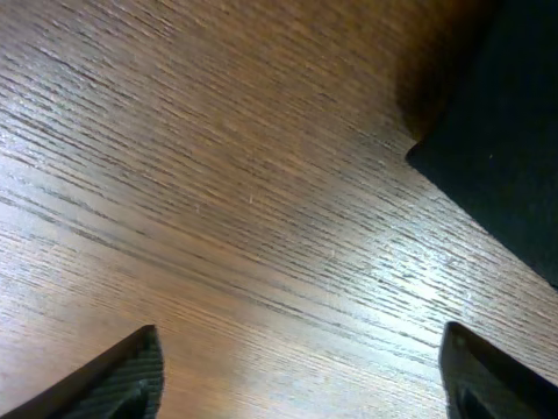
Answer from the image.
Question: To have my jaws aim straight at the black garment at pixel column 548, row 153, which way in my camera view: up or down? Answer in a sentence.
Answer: It's up.

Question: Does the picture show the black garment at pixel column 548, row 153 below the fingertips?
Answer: No.

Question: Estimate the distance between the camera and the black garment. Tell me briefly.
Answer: Estimated at 81 mm.

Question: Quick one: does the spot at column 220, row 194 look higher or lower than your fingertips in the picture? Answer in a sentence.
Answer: The spot at column 220, row 194 is higher in the picture.

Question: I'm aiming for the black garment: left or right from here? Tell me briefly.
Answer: Right, that's it.

